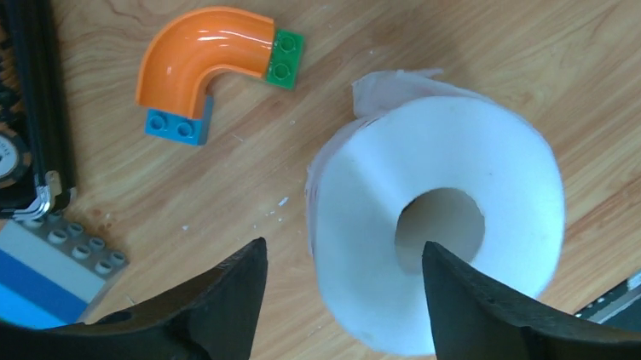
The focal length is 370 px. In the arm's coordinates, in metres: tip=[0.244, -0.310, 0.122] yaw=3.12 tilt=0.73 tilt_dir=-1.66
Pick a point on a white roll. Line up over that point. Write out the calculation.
White roll: pixel (435, 172)
Spot straight below the gripper: (345, 248)
Offset right in the image ~ 0.034 m
Offset up in the image ~ 0.032 m
Image right, in the arm's axes = (cos(yaw), sin(yaw)) = (cos(3.12), sin(3.12)) = (-1.000, 0.022)
Image up, in the arm's axes = (-sin(yaw), cos(yaw)) = (-0.022, -1.000)
Move = offset right * image right + offset up * image up = 0.034 * (-1.000, 0.022) + 0.032 * (-0.022, -1.000) = (-0.035, -0.031) m
Target = tip + move = (0.244, -0.310) + (-0.035, -0.031) = (0.209, -0.341) m
Distance to move = sqrt((-0.035)**2 + (-0.031)**2) = 0.047 m
Lined up to begin with (within 0.02 m)? 0.047 >= 0.02, so no
